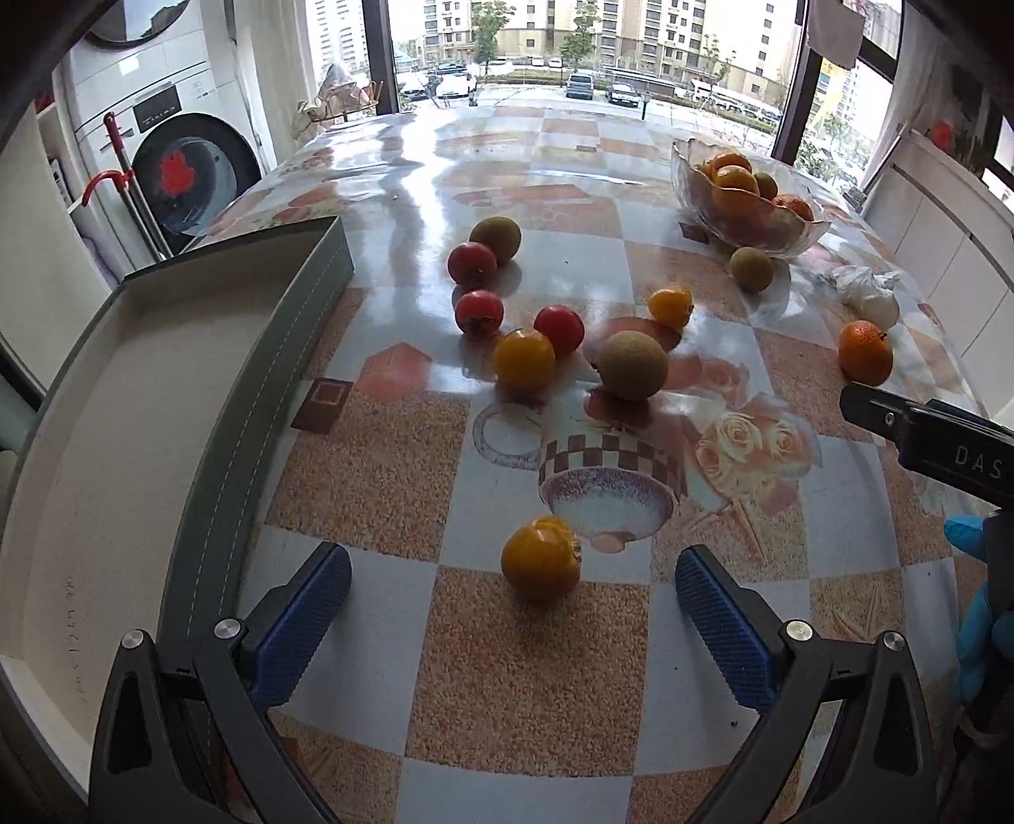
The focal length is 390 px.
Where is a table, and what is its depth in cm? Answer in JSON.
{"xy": [495, 685], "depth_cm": 9.4}
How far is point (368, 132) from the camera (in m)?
0.376
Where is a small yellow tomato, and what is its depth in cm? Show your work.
Location: (540, 556)
Opposite edges: (507, 582), (576, 540)
Span in pixels = sqrt((576 - 507)^2 + (582 - 540)^2) = 81 px
Actual span: about 2.1 cm
Depth = focal length * actual span / span in pixels = 390 * 2.1 / 81 = 10.1 cm
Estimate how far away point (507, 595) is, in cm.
10.8
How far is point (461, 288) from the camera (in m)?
0.180
